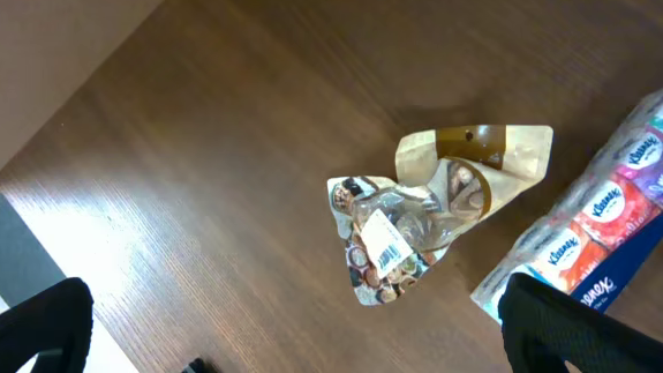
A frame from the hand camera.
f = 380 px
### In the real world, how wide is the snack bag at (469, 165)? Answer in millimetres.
105 mm

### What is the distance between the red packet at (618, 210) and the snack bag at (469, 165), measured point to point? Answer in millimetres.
122 mm

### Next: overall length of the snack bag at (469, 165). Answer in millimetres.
206 mm

